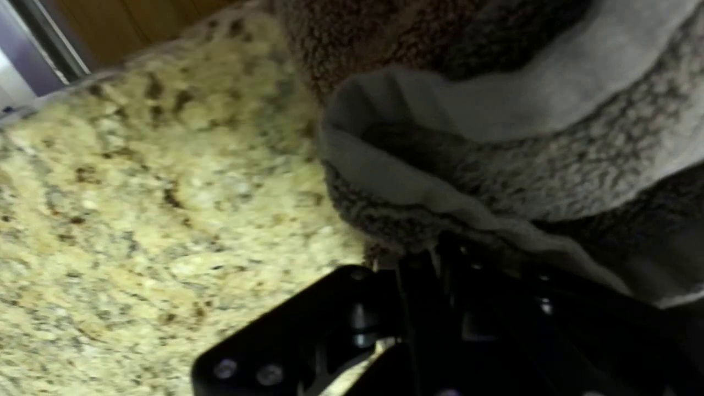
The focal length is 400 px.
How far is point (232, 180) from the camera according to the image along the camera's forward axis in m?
0.203

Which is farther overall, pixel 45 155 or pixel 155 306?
pixel 155 306

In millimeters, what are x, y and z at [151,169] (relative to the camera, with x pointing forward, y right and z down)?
(200, -100, -15)

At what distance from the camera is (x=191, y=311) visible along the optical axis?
0.255 metres

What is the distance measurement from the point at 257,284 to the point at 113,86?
0.422ft

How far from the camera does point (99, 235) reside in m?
0.225

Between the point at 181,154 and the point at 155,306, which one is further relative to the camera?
the point at 155,306

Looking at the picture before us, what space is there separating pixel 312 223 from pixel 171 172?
0.247ft

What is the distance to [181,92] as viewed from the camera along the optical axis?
0.178 metres

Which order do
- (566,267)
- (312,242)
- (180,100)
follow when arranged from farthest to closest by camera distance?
(312,242) > (180,100) > (566,267)

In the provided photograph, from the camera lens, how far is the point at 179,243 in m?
0.226

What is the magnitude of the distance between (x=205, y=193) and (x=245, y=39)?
8.2 centimetres

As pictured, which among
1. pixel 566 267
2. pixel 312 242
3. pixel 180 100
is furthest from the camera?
pixel 312 242

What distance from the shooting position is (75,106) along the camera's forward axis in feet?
0.604

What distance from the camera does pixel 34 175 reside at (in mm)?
205

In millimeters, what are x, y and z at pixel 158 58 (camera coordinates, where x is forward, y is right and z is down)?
(172, -83, -60)

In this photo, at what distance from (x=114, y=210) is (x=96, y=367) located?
0.496ft

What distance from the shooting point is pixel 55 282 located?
24.7cm

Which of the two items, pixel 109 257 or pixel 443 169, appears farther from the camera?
pixel 109 257

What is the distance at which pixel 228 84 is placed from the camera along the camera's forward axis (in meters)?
0.176

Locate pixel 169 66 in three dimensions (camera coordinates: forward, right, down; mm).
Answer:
(173, -79, -57)

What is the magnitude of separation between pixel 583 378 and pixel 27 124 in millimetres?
238
